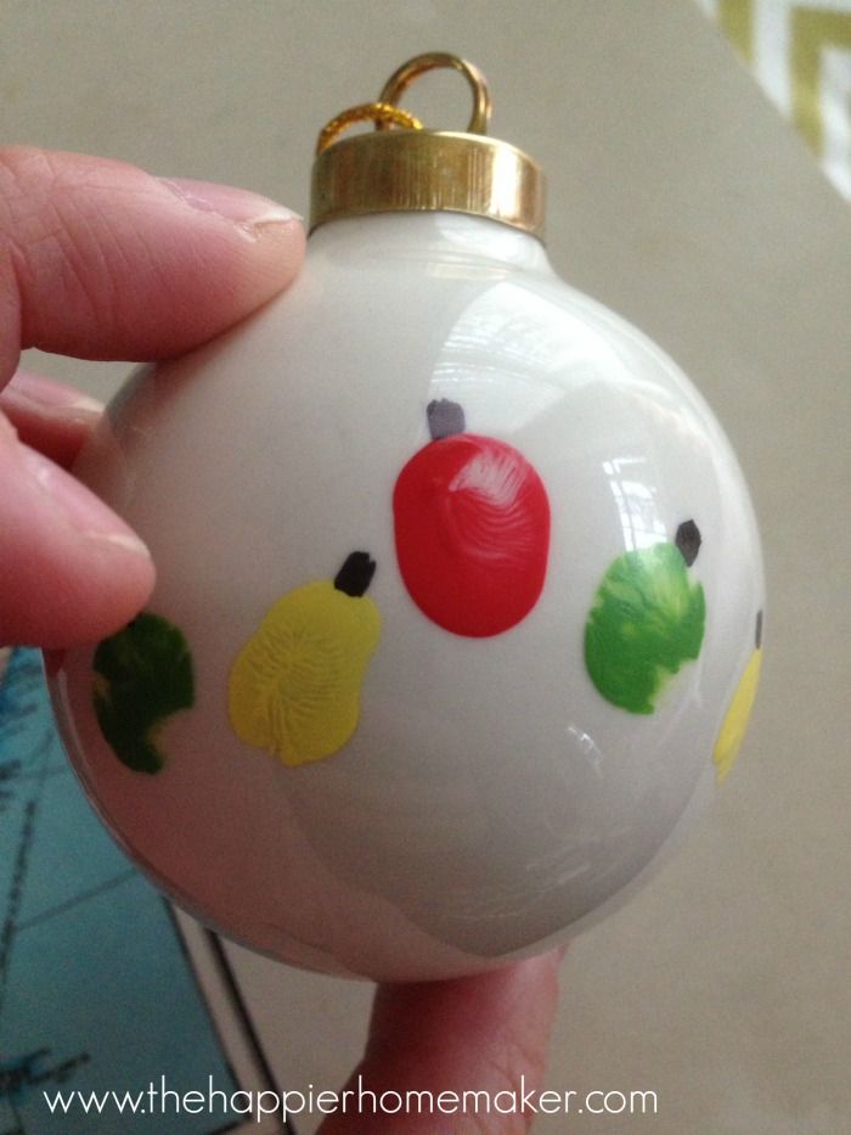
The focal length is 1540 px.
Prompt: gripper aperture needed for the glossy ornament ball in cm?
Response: The width across the glossy ornament ball works out to 7 centimeters.

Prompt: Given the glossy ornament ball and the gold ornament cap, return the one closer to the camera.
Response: Of the glossy ornament ball and the gold ornament cap, the shallower in depth is the glossy ornament ball.

